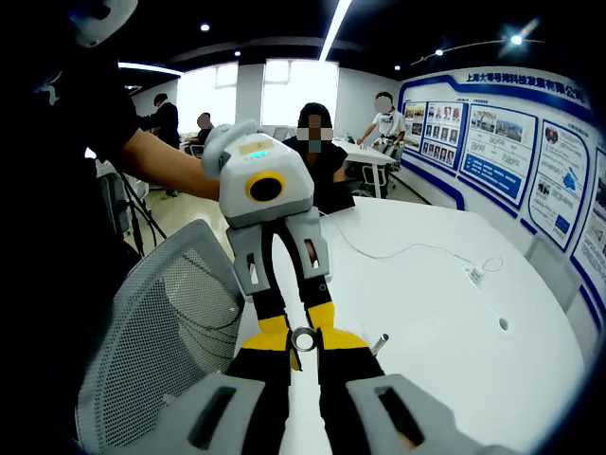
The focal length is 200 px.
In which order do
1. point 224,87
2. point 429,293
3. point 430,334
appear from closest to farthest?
point 430,334 < point 429,293 < point 224,87

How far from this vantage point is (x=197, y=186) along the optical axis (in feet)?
0.829

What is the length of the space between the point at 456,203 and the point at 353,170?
5.299ft

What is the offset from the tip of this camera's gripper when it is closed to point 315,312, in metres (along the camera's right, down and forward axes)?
(0.003, -0.002, 0.020)

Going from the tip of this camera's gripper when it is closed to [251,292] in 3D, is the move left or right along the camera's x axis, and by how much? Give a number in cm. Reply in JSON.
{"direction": "left", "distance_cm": 4.8}

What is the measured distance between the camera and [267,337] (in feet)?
0.301

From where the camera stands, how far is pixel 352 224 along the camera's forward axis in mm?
624

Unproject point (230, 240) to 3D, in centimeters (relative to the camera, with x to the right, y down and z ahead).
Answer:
(-6.6, 0.5, 16.5)

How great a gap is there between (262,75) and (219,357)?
4936mm

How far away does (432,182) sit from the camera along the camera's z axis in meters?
2.855

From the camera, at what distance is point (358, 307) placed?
1.144 ft

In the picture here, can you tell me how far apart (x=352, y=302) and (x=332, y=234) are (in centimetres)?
24.0

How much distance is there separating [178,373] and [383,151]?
2833 mm

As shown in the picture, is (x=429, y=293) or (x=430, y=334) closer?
(x=430, y=334)

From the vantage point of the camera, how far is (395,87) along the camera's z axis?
3.444 metres

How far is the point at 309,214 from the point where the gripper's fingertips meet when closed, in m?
0.094

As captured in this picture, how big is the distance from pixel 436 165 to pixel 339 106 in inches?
97.77

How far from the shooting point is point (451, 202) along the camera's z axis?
239.7 cm

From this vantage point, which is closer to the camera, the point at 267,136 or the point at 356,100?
the point at 267,136

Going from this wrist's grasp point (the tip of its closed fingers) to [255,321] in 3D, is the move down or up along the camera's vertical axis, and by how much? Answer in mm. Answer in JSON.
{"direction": "down", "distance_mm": 86}

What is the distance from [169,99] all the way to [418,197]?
6285 mm

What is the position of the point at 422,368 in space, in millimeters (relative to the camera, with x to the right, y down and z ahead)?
(190, 219, 231)

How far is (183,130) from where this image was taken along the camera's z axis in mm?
3810

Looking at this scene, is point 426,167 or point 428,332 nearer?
point 428,332

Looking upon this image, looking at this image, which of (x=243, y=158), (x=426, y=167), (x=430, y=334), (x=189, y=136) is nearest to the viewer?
(x=243, y=158)

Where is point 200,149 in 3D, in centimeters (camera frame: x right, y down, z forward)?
(-197.4, -158.1, 308.6)

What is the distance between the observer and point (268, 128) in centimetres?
403.2
